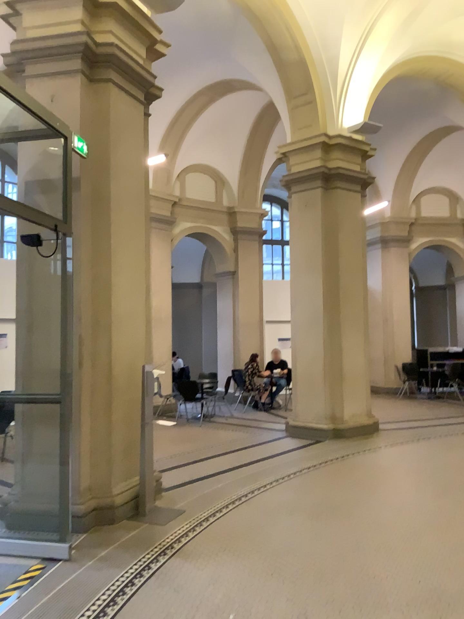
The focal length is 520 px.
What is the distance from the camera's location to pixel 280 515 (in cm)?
449

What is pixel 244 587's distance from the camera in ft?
10.7

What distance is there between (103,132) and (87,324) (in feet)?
5.90

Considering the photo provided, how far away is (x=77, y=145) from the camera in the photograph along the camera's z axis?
14.6ft

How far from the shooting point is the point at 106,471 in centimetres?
461

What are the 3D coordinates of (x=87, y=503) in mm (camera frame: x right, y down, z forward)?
(-1244, 1663, 4398)

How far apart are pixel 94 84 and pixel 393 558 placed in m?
4.62

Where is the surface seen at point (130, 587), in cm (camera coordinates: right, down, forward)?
(-65, 178, 329)

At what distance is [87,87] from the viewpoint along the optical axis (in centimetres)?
462

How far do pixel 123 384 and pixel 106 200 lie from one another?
172cm

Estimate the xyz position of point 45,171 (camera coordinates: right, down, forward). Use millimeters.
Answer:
(-1645, -1195, 4539)

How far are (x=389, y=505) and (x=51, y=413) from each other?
312 centimetres

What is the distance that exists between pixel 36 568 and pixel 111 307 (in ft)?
7.18

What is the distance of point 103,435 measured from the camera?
15.3 ft

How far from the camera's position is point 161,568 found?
3.55 meters

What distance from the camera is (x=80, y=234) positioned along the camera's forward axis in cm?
454

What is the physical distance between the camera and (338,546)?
384 centimetres
